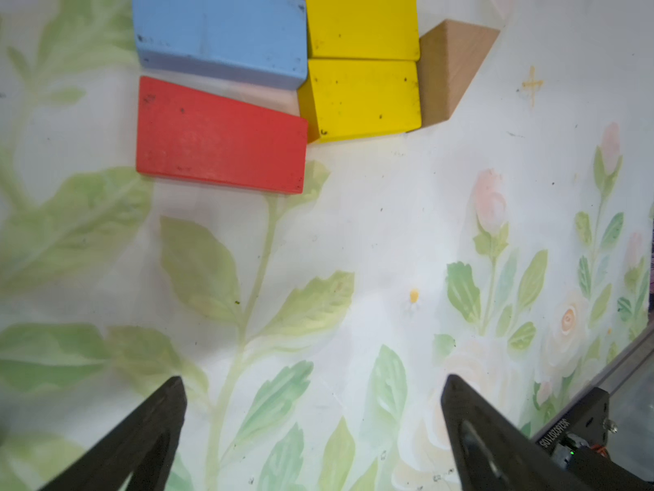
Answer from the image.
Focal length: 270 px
The photo places pixel (70, 104) at a depth of 8.9 centimetres.
The distance from the camera to pixel (527, 89) is 20.4 centimetres.
From the lens, pixel (317, 161) is about 13.4 centimetres away.
Looking through the camera, pixel (438, 196) is about 17.4 centimetres away.
The z-distance from the camera to pixel (179, 56) is 9.2 centimetres.
In this image, the depth of pixel (431, 87) is roughly 13.7 centimetres.
The actual distance between pixel (438, 196) and pixel (317, 161) is close to 8.5 centimetres.
